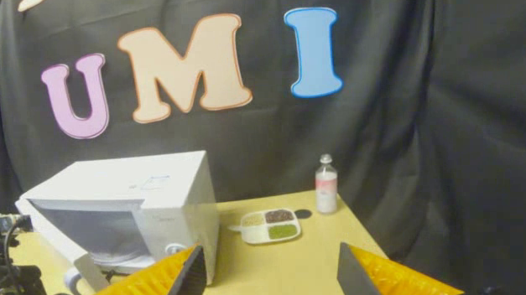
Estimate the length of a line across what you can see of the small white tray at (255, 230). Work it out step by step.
Actual size ~ 17.8 cm
Edges: (234, 230), (298, 222)
Size in the image = sqrt((298 - 234)**2 + (230 - 222)**2) = 64 px
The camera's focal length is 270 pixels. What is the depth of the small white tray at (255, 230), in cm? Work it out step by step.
Distance from the camera = focal length * actual size / size in the image = 270 * 17.8 / 64 = 75.1 cm
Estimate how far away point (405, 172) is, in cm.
89.3
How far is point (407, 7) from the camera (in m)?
0.674
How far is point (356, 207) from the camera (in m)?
0.935
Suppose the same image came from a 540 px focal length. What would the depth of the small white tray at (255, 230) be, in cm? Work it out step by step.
Distance from the camera = focal length * actual size / size in the image = 540 * 17.8 / 64 = 150.2 cm
